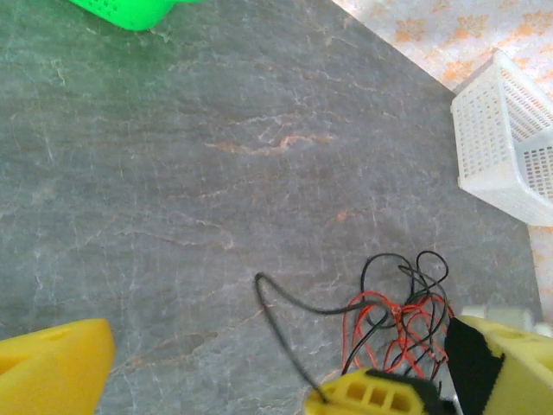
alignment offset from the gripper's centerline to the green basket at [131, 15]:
left 125 millimeters / up 95 millimeters
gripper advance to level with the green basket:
259 millimeters
